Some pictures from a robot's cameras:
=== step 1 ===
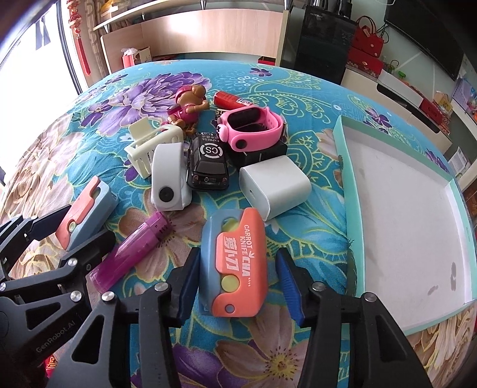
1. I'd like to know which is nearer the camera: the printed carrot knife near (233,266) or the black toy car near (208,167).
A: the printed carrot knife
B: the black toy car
A
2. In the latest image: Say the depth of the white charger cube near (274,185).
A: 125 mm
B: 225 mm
A
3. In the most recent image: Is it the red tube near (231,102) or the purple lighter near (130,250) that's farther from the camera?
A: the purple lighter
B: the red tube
B
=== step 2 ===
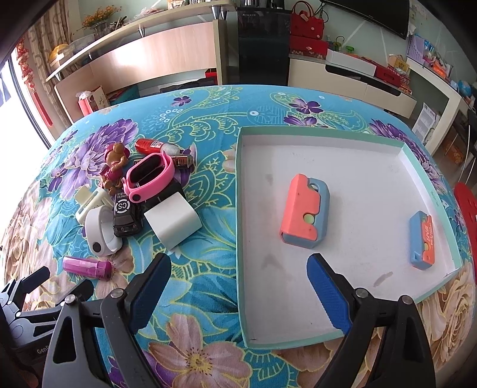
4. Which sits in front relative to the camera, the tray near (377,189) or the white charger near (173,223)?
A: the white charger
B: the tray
A
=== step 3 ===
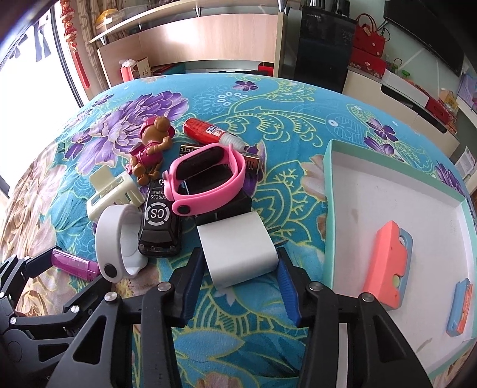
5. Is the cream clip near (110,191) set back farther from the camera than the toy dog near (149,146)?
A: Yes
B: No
B
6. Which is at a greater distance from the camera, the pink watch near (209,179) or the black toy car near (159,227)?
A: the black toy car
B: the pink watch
B
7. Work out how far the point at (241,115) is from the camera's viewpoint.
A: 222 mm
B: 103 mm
A
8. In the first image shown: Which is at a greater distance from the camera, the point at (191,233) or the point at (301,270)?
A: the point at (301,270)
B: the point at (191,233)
B
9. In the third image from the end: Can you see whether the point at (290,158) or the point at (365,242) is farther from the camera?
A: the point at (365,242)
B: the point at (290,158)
B
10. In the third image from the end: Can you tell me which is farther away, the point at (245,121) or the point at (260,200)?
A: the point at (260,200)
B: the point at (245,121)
B
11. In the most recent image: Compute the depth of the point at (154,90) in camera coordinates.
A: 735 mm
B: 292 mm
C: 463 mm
B
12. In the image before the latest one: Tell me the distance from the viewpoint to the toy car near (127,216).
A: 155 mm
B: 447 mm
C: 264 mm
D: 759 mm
A
